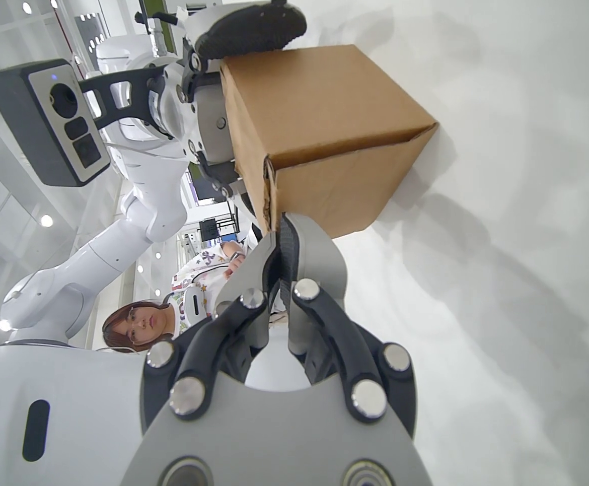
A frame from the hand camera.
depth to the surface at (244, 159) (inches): 5.3
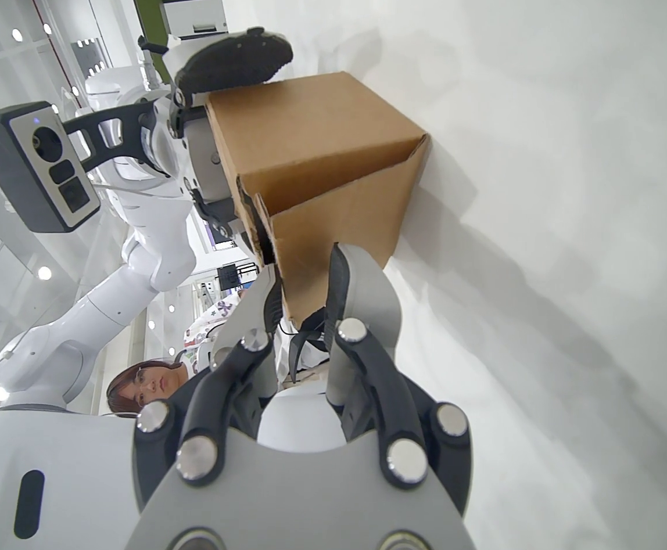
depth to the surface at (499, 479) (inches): 5.4
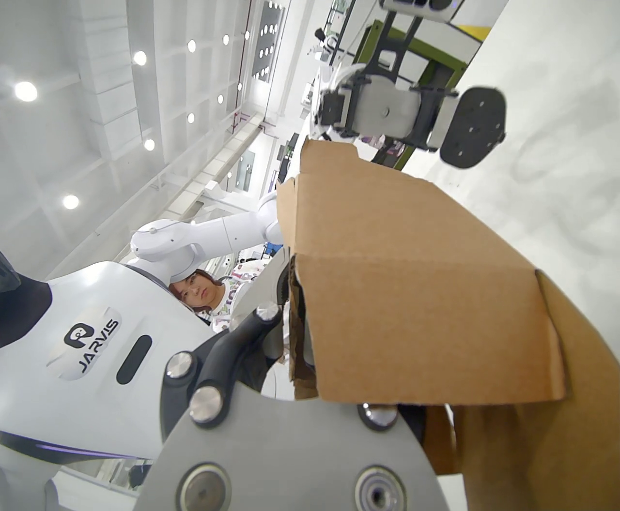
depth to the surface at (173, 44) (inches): 161.8
